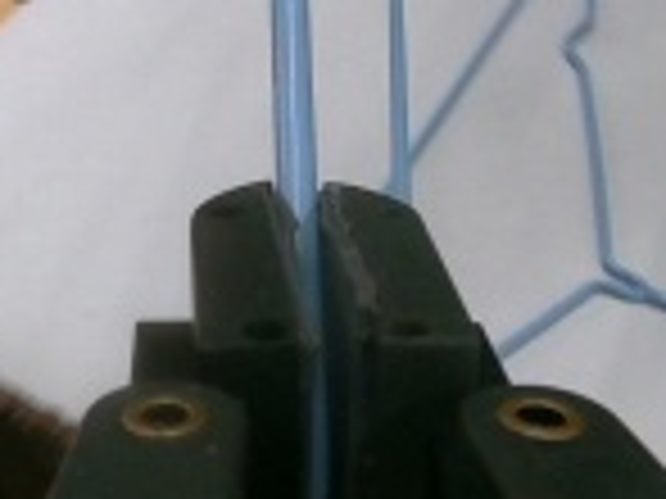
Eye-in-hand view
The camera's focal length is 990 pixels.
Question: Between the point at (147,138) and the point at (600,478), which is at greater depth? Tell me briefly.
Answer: The point at (147,138), by depth.

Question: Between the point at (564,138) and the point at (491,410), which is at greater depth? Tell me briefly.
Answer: The point at (564,138), by depth.

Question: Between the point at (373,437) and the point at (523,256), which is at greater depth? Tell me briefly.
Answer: The point at (523,256), by depth.

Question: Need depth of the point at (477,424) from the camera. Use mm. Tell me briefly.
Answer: It's roughly 80 millimeters from the lens.

